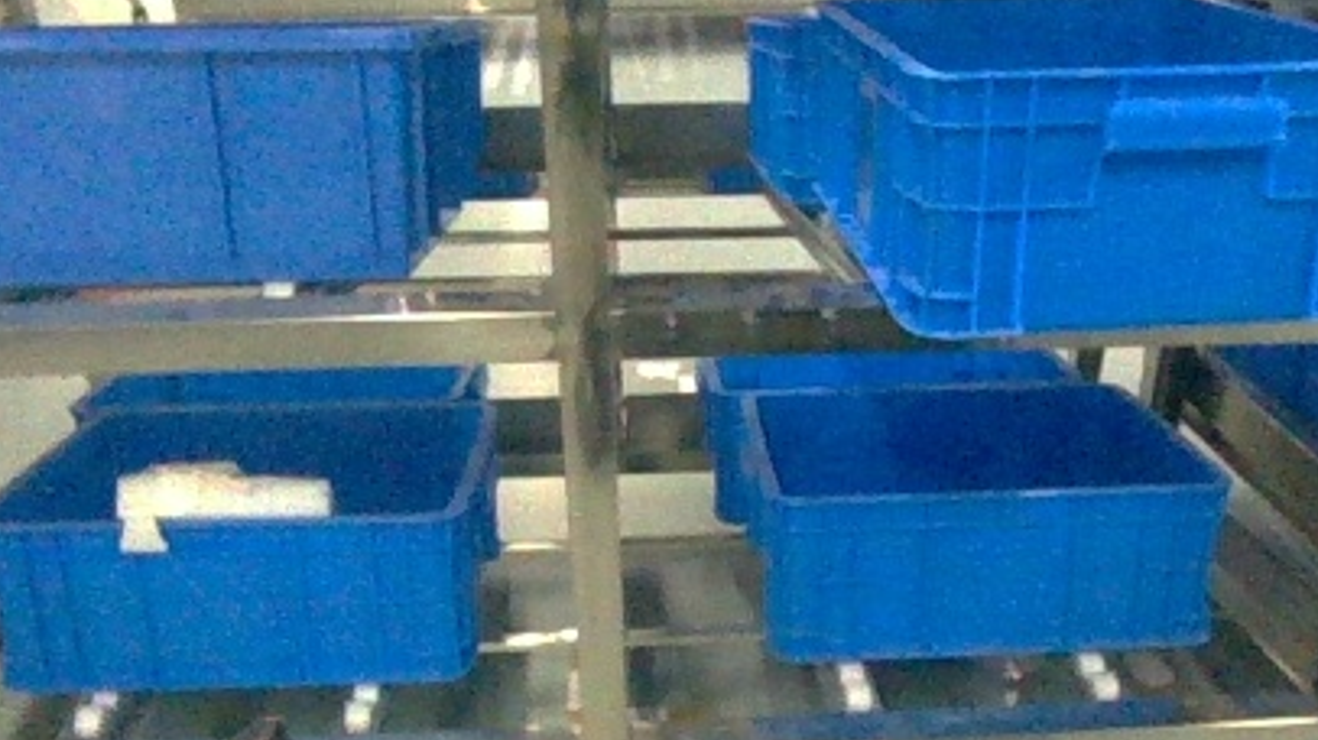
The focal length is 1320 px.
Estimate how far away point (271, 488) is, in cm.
112.6
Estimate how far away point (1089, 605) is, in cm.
121.2
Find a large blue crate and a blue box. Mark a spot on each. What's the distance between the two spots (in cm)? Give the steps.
Large blue crate: at (969, 520), depth ~ 116.0 cm
Blue box: at (137, 150), depth ~ 88.3 cm
Difference in the image plane ~ 66.4 cm
Depth difference = 116.0 - 88.3 = 27.7 cm
Total distance = sqrt(difference in the image plane**2 + depth difference**2) = sqrt(66.4**2 + 27.7**2) = 71.9 cm
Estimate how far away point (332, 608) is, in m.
1.141
